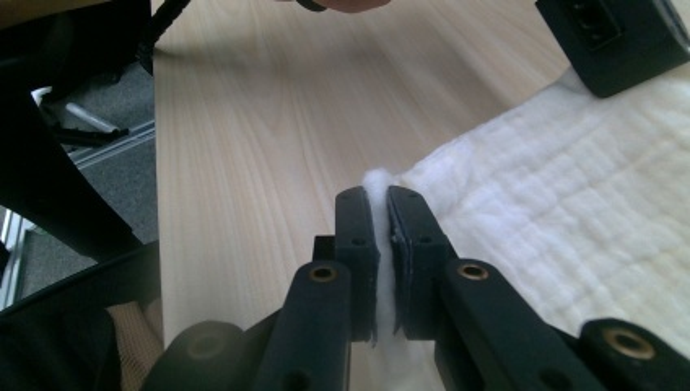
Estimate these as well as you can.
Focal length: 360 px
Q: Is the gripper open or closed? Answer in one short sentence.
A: The gripper is closed, with its jaws pinching some material between them.
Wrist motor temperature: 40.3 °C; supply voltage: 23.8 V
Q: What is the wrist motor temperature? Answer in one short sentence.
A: The wrist motor temperature is 40.3 °C.
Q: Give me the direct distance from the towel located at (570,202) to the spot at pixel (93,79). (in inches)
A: Approx. 72.1 inches.
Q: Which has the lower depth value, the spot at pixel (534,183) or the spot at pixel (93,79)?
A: The spot at pixel (534,183).
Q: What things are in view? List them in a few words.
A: Black gripper, white cloth, wooden table, black device, part of a hand, grey floor
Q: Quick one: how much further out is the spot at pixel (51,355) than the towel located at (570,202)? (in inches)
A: Approx. 4.0 inches.
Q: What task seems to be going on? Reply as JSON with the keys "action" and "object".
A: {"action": "grasping the edge", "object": "white cloth"}
